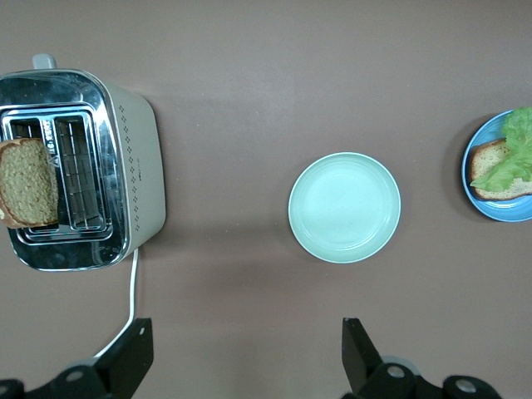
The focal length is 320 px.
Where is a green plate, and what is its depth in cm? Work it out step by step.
Location: (344, 204)
Edge pixels: (288, 207), (400, 207)
Apparent size = 400 - 288 = 112 px
Actual size ≈ 19.8 cm
Depth = focal length * actual size / apparent size = 320 * 19.8 / 112 = 56.6 cm
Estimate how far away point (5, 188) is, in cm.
35.3
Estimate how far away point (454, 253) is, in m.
0.603
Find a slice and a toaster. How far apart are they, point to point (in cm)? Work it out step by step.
Slice: at (28, 182), depth ≈ 38.1 cm
Toaster: at (96, 128), depth ≈ 38.3 cm
Gap across the image ≈ 10.4 cm
Depth gap = 38.3 - 38.1 = 0.2 cm
Straight-line distance = sqrt(gap across the image^2 + depth gap^2) = sqrt(10.4^2 + 0.2^2) = 10.4 cm
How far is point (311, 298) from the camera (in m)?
0.613
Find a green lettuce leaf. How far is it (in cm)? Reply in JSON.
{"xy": [516, 165], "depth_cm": 54.3}
